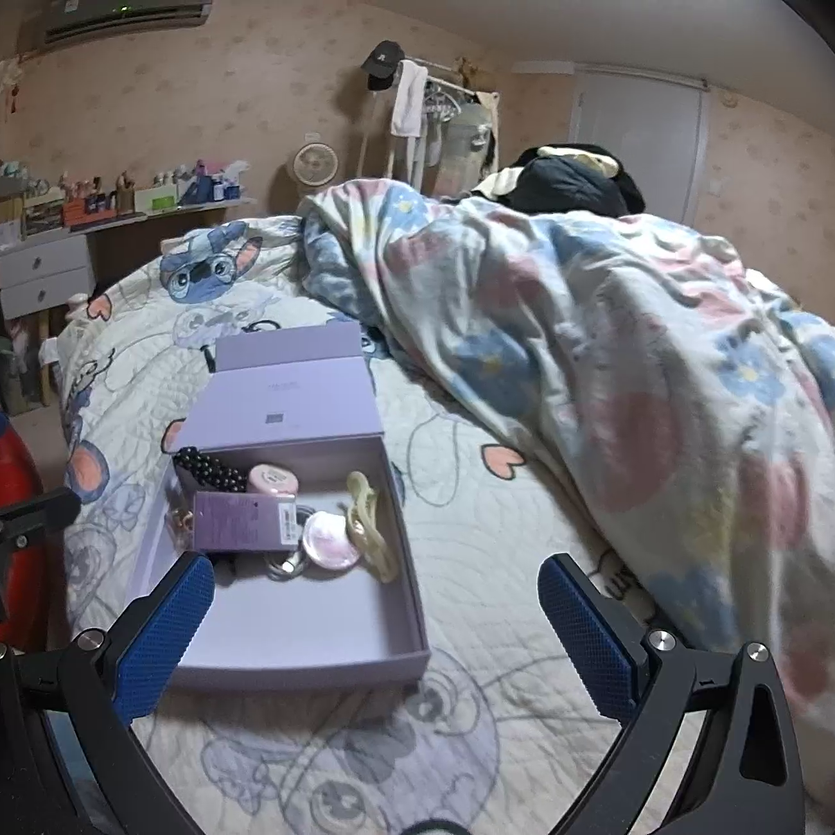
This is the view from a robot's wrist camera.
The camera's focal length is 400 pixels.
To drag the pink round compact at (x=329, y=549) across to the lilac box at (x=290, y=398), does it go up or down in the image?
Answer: up
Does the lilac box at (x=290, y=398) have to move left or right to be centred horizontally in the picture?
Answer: right
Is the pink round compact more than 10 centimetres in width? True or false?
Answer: False.
